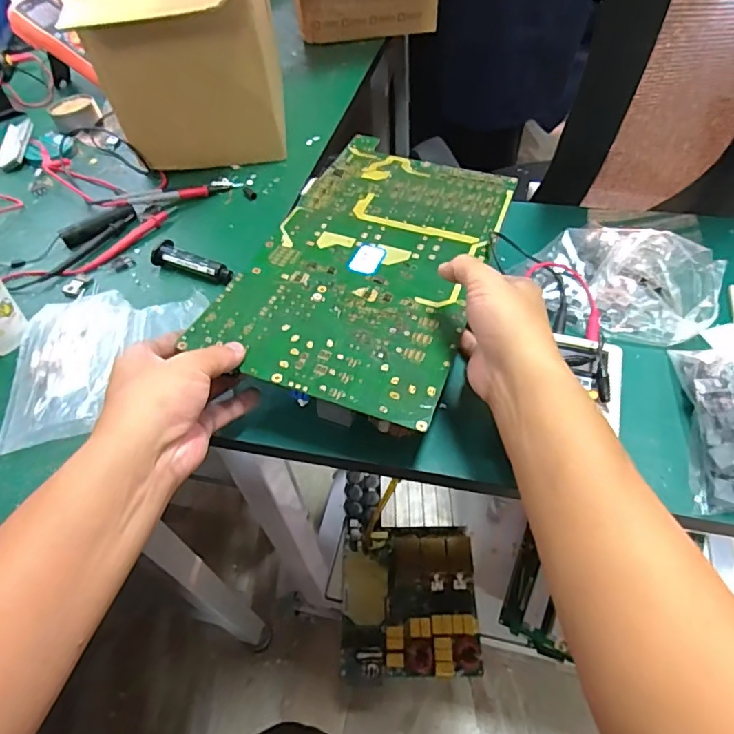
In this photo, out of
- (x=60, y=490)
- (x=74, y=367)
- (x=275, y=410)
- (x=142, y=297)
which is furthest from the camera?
(x=142, y=297)

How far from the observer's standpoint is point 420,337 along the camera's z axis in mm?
408

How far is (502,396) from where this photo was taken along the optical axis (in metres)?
0.33

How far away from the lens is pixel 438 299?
1.431 feet

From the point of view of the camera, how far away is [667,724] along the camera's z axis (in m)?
0.23

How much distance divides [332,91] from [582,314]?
1.801 ft

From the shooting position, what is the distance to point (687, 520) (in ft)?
1.19

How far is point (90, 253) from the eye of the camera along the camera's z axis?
0.57m

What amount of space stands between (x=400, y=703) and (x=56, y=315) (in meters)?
0.86

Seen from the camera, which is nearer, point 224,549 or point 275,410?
point 275,410

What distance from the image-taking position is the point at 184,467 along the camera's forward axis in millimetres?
320

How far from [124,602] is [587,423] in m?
1.14

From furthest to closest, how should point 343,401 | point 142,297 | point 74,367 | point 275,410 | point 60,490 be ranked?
point 142,297 > point 74,367 > point 275,410 > point 343,401 > point 60,490

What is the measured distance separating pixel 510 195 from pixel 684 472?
1.021 feet

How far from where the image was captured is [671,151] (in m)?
0.60

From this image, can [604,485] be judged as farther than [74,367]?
No

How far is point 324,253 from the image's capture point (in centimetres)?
47.6

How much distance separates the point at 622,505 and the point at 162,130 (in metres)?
0.62

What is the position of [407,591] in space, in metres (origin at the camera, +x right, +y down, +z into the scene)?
(0.068, 0.373, 0.870)

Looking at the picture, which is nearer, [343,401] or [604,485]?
[604,485]

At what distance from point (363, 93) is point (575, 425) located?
1.27 meters

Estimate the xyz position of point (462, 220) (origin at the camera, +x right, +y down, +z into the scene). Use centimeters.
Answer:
(9.3, -14.2, 50.9)

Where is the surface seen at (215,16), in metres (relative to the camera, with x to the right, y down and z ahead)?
(-0.154, -0.355, 0.532)
